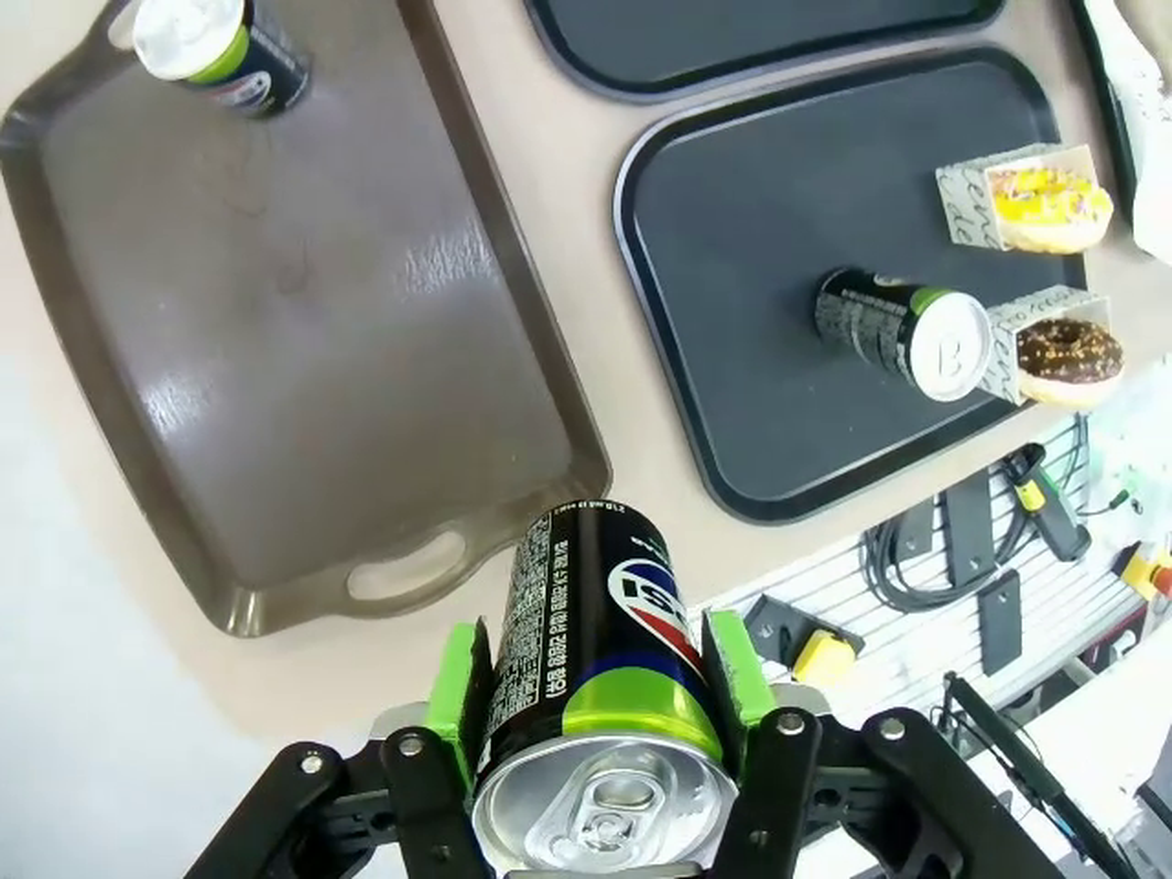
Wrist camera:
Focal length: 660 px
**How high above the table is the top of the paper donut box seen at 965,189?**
4.8 centimeters

